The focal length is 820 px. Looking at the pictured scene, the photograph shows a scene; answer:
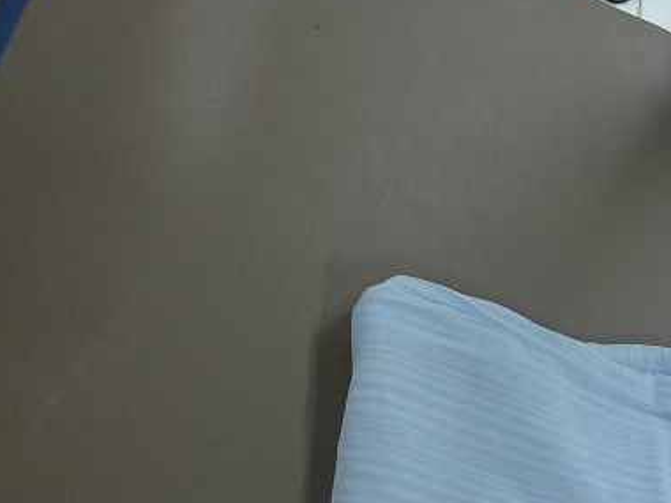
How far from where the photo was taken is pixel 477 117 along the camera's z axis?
1.371 ft

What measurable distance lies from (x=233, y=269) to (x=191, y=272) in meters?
0.017

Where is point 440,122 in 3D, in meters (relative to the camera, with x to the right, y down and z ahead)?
(0.052, -0.064, 0.406)

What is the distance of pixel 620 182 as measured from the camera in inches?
17.57

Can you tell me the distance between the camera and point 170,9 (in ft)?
1.192

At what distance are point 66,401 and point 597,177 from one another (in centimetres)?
29.4

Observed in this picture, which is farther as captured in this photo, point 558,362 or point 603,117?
point 603,117

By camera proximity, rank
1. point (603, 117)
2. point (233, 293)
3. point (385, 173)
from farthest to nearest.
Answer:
point (603, 117) > point (385, 173) > point (233, 293)

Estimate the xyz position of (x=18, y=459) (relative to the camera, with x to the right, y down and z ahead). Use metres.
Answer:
(-0.104, 0.069, 0.276)

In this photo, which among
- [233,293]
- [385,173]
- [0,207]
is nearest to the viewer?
[0,207]

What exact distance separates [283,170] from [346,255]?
46 millimetres

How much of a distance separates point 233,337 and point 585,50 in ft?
0.924

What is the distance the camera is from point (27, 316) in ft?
0.963

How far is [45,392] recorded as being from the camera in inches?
11.30

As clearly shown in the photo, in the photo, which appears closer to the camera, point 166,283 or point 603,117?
point 166,283

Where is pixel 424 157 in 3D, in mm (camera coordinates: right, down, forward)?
(43, -45, 394)

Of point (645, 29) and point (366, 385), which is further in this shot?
point (645, 29)

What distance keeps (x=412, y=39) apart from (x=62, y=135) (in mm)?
183

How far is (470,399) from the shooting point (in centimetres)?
35.5

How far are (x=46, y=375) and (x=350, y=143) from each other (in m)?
0.166

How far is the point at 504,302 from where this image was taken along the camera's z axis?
0.384 m

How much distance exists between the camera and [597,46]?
478 millimetres

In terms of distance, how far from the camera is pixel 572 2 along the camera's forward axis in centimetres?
48.3
